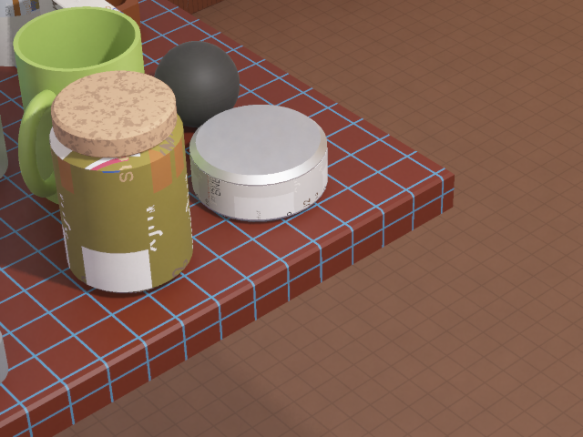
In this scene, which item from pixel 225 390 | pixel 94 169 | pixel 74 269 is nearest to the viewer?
pixel 94 169

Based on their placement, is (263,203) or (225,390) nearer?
(263,203)

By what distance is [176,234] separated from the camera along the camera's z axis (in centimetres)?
83.1

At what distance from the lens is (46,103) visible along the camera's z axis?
2.793 ft

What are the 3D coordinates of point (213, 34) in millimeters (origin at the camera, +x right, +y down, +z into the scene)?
(-57, -135, 1074)

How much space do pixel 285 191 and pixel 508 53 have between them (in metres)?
1.50

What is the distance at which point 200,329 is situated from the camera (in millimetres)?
835

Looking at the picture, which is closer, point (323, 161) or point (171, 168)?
point (171, 168)

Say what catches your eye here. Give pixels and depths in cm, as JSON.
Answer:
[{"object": "ball", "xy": [199, 80], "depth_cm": 93.9}, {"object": "jar", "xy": [121, 181], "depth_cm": 78.9}]

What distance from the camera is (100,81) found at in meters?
0.82

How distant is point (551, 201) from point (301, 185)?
1.18 meters

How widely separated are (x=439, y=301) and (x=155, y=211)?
108.1cm

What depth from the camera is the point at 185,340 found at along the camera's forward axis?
83.1cm

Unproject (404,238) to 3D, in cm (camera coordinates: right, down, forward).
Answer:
(15.0, 2.6, 195.6)

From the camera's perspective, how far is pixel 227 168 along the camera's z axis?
879 millimetres

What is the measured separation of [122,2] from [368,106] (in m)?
1.15

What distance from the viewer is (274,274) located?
0.86 metres

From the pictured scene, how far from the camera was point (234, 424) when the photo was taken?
1690 mm
